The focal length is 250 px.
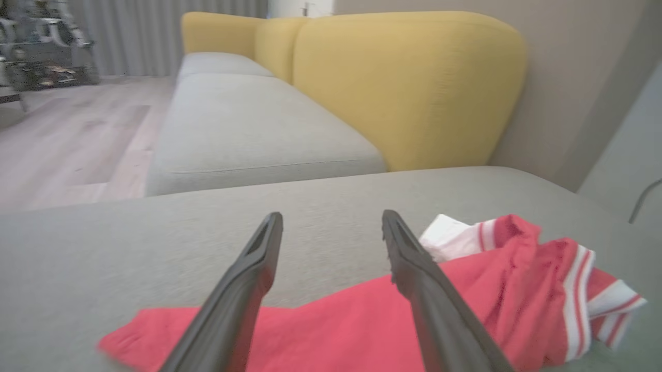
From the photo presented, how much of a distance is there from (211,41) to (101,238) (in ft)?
8.708

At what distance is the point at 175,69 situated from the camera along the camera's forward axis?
2978 mm

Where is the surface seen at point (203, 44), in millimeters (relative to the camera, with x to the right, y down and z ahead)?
(-1181, -1415, 2286)

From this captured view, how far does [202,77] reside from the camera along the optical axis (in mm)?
1170

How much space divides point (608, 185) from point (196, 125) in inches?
46.14

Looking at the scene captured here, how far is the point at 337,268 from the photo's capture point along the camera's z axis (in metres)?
0.252

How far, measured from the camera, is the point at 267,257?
8.4cm

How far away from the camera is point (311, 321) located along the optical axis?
178mm

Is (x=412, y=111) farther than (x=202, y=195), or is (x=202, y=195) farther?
(x=412, y=111)

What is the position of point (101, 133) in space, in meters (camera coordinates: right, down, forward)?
(-1.303, -0.361, 1.377)

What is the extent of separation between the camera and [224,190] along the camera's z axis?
1.242 ft

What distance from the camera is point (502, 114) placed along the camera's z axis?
0.660 meters

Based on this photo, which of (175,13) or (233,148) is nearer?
(233,148)

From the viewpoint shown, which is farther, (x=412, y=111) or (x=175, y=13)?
(x=175, y=13)

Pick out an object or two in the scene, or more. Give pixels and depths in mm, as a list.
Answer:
- garment (491,289): 178 mm

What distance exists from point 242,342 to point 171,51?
149.62 inches

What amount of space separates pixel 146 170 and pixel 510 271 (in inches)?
52.86

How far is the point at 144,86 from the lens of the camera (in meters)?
2.419
